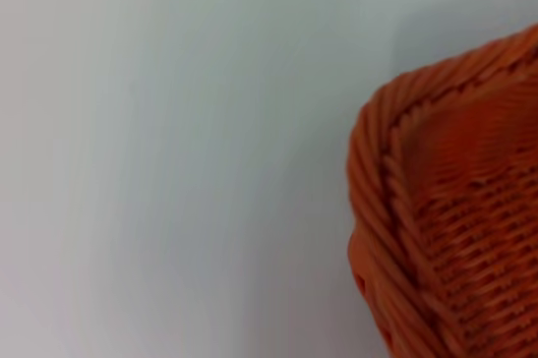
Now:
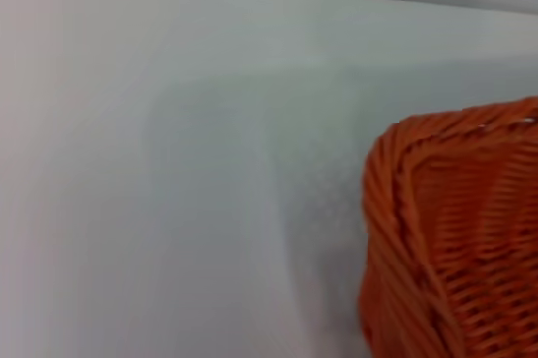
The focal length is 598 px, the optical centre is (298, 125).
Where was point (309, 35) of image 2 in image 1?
out of view
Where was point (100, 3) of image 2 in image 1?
out of view
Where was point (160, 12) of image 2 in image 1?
out of view
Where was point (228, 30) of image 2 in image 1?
out of view
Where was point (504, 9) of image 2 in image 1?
out of view
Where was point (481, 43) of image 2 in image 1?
out of view
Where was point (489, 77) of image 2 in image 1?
out of view
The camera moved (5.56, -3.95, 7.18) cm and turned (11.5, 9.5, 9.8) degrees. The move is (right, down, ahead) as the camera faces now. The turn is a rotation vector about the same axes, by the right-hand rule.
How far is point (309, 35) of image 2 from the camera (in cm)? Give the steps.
Same point in image 1: out of view, so can't triangulate
Depth by eye ≈ 34.4 cm
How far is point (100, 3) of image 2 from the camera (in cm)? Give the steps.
Same point in image 1: out of view, so can't triangulate
Depth by eye ≈ 31.0 cm
